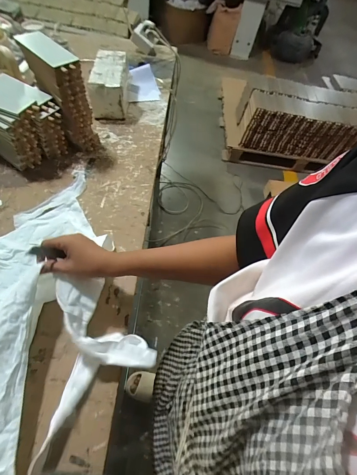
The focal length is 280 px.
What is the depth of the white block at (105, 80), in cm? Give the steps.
Edge pixels: (108, 50), (107, 119)
Actual size ≈ 22.7 cm
Apparent size = √((108 − 107)² + (119 − 50)²) = 69 px
Distance = focal length × actual size / apparent size = 280 × 22.7 / 69 = 92.1 cm
